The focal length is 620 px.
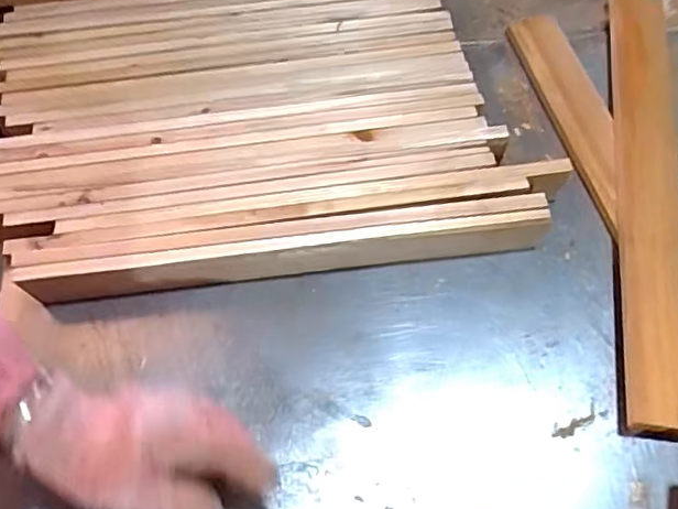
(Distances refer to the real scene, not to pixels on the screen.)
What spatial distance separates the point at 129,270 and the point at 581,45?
54.7 cm

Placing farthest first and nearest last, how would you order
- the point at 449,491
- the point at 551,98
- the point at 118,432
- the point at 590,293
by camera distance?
the point at 551,98 > the point at 590,293 > the point at 449,491 > the point at 118,432

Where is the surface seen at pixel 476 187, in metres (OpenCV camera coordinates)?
(0.132, -0.064, 0.594)

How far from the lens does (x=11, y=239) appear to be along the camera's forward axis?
0.59 meters

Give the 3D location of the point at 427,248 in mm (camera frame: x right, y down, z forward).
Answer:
(87, -6, 607)

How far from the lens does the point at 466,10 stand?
2.357ft

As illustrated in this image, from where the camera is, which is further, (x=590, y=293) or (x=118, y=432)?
(x=590, y=293)

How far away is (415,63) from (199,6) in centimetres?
26.5

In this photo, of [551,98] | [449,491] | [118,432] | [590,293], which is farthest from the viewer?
[551,98]

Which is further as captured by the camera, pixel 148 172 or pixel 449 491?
pixel 148 172

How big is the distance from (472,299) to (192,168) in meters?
0.31

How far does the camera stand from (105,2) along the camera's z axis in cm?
74.5

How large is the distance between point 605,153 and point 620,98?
6.3 cm

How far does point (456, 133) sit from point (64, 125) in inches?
16.29

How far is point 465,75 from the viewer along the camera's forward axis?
2.129 feet

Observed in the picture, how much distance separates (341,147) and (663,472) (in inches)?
16.38

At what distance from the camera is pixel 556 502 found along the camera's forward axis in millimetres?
523

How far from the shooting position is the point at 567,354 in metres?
0.57

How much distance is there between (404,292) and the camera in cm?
61.3

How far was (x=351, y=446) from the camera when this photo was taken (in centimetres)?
55.1

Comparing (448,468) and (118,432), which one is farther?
(448,468)

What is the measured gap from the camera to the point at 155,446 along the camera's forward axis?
0.41 meters

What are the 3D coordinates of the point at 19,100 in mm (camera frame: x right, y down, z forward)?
(-348, -167, 674)
